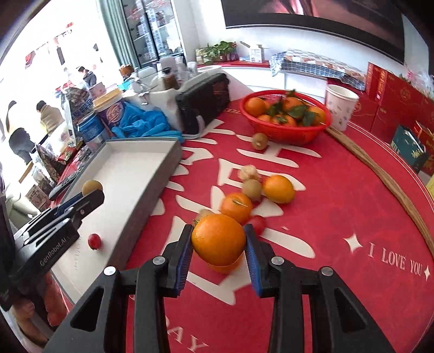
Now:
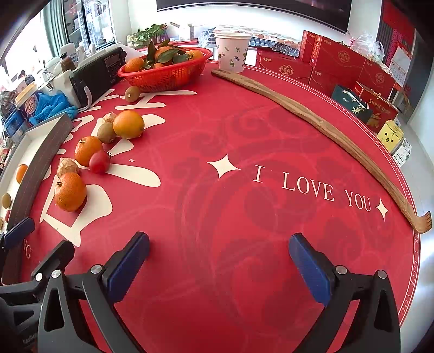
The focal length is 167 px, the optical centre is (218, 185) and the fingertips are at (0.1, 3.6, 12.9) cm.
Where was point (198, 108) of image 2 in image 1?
[328, 177]
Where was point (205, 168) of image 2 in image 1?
[342, 243]
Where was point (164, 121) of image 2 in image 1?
[305, 188]
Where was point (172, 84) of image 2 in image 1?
[301, 142]
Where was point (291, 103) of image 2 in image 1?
[387, 179]
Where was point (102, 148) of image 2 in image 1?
[252, 208]
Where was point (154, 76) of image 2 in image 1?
[290, 133]
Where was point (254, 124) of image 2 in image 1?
[367, 202]
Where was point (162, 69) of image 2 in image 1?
[301, 130]
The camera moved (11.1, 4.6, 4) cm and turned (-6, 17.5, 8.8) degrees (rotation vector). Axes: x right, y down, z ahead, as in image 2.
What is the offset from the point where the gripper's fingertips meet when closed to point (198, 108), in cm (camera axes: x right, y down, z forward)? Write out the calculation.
Match in image 1: (328, 177)
Lens distortion: too large to triangulate
Depth ≈ 19.9 cm
Right of the camera ≈ -2.5 cm
Down from the camera ≈ -10.0 cm
From the fingertips = (right, down, depth) − fingertips = (-2.5, -10.0, 19.9) − (0.1, 3.6, 12.9) = (-2.6, -13.6, 7.0) cm
If I closed now, would that point be between the fingertips? no
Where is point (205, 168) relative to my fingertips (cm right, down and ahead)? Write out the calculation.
Match in image 1: (342, 243)
Lens distortion: too large to triangulate
Depth ≈ 14.6 cm
Right of the camera = (x − centre x) × depth / focal length = (205 − 218) × 14.6 / 167 = -1.1 cm
Down from the camera = (y − centre y) × depth / focal length = (168 − 185) × 14.6 / 167 = -1.5 cm
From the fingertips = (right, down, depth) − fingertips = (-1.1, -1.5, 14.6) − (0.1, 3.6, 12.9) = (-1.2, -5.1, 1.7) cm
If I closed now, would that point be between the fingertips? no
